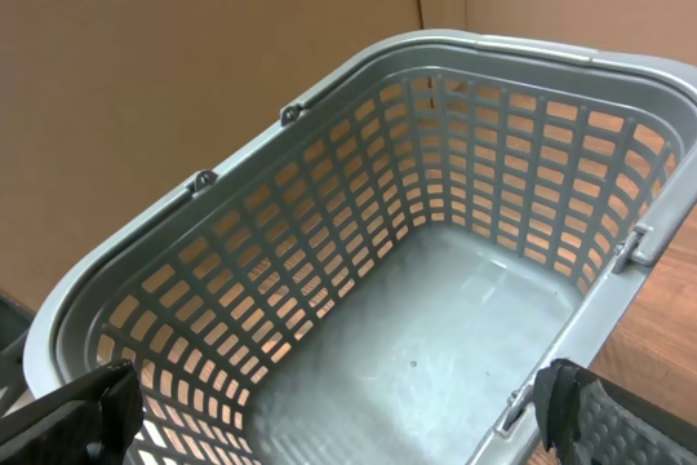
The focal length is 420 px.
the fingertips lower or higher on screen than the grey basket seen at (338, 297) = lower
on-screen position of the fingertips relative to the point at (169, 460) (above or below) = above
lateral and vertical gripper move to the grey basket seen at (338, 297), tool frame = left: 0.007 m, down: 0.229 m
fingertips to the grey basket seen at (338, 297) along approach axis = 0.363 m
